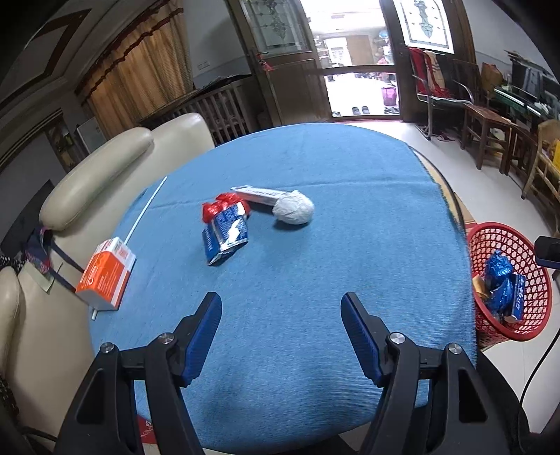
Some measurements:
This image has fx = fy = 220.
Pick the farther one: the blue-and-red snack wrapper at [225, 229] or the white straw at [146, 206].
white straw
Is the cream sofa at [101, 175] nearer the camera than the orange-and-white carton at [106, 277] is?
no
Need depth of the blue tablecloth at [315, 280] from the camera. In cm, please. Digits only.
24.9
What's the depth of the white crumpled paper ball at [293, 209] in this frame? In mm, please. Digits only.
298
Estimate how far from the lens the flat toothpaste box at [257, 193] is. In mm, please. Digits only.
357
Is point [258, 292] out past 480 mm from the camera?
no
